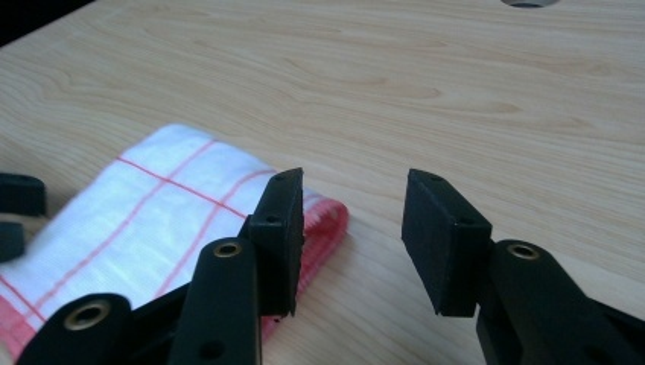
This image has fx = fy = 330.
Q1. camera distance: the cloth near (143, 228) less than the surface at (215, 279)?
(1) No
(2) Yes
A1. 1

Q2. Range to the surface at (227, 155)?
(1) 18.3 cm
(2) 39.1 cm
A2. 1

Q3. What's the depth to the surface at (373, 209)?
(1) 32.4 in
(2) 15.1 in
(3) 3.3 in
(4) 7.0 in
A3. 4

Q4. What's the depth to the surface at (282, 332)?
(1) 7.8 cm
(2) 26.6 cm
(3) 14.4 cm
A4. 3

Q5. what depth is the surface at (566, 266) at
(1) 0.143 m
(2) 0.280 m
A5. 1

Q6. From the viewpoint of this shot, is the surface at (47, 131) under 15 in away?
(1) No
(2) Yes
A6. 2

